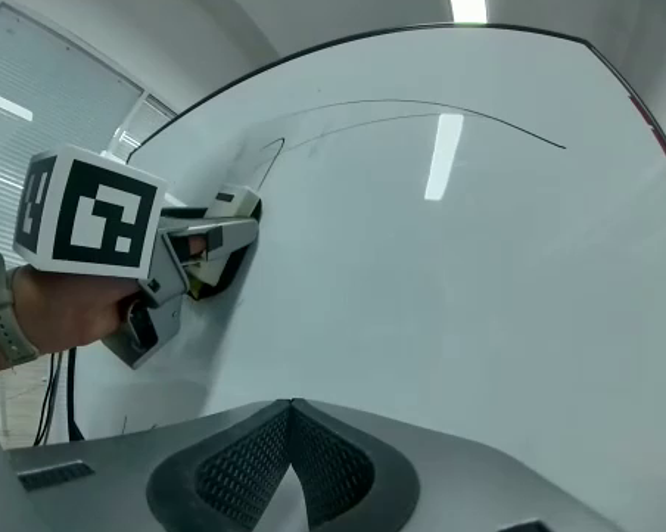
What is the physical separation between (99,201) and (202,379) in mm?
205

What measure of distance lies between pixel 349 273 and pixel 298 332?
0.068 meters

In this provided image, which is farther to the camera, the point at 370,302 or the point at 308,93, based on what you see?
the point at 308,93

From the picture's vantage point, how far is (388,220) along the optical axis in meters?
0.194

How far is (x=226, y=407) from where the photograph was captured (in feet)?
0.600

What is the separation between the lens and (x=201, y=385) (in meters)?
0.199

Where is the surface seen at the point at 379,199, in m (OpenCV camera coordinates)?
(0.043, -0.061, 0.202)

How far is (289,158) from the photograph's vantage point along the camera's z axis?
9.99 inches

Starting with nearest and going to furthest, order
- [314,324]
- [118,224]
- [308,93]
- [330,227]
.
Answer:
[118,224]
[314,324]
[330,227]
[308,93]

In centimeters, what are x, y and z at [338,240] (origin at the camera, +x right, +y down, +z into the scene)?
(0.5, -2.3, 20.2)

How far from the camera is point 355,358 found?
6.54 inches

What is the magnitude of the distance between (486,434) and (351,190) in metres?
0.232

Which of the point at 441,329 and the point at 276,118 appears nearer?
the point at 441,329

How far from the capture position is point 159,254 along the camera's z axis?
5.04 inches

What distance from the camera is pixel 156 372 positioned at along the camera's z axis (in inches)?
8.84

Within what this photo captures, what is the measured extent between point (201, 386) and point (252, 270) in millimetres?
145

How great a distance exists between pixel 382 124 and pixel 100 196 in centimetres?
25.9

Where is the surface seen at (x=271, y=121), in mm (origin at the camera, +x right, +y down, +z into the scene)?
(-83, -214, 290)

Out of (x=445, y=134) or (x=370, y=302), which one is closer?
(x=370, y=302)

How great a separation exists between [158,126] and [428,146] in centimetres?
151.0

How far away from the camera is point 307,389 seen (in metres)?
0.168

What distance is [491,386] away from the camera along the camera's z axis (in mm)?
132

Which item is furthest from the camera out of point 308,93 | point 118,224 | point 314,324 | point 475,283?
point 308,93
